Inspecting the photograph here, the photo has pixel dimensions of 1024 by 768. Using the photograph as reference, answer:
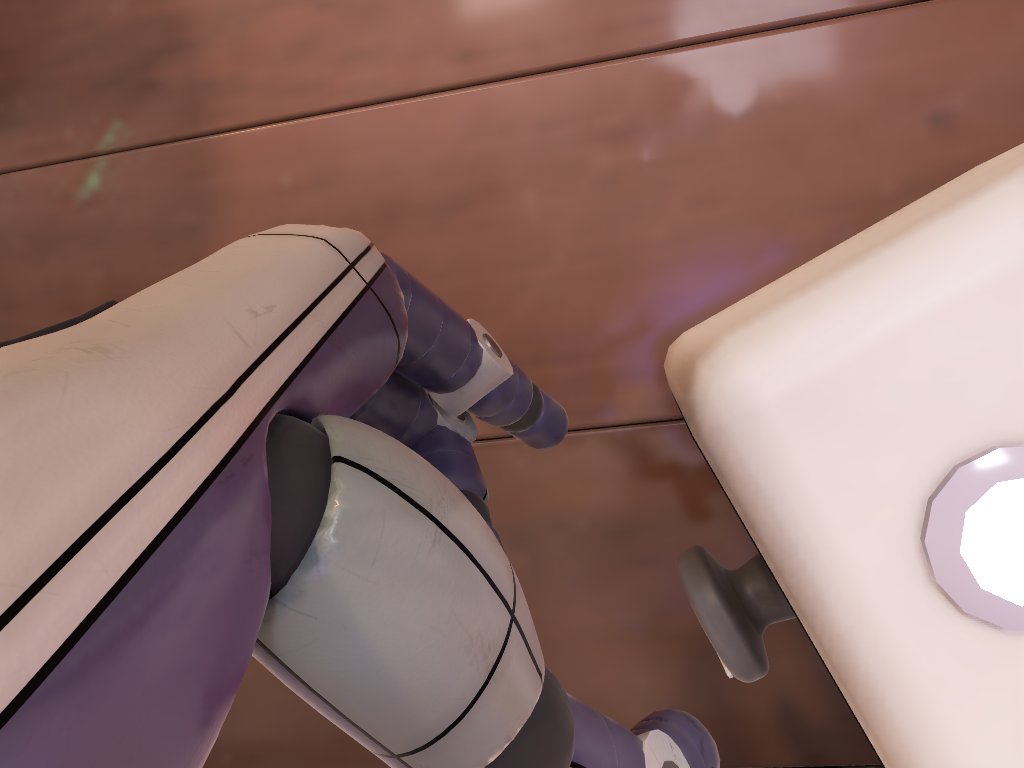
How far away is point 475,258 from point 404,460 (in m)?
0.226

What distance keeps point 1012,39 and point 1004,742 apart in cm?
25.0

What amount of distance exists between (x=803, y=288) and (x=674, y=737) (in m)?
0.083

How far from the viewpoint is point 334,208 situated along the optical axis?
1.037 ft

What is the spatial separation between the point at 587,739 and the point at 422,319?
0.076 meters

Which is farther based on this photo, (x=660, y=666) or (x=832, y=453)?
(x=660, y=666)

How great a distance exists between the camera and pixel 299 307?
98 millimetres

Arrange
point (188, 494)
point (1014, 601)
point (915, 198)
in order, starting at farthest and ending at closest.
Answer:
1. point (915, 198)
2. point (1014, 601)
3. point (188, 494)

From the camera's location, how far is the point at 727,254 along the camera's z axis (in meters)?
0.291

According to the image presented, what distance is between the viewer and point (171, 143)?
0.327m

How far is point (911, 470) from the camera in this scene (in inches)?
4.93

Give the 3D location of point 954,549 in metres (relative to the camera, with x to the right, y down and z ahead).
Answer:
(0.070, 0.026, 0.122)

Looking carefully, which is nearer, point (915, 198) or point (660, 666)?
point (915, 198)

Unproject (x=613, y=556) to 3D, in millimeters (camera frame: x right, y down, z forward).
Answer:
(41, 69, 306)

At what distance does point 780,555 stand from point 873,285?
49mm

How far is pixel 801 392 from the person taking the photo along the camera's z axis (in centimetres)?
12.7

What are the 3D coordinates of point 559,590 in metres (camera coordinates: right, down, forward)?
(0.019, 0.084, 0.311)

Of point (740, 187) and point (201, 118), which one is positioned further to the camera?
point (201, 118)

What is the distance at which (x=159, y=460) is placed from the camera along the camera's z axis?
0.066 meters

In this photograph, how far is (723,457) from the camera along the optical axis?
0.136 m

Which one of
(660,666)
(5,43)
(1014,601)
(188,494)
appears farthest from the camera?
(5,43)

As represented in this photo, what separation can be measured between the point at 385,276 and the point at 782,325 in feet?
0.223

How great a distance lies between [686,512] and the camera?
0.300 m
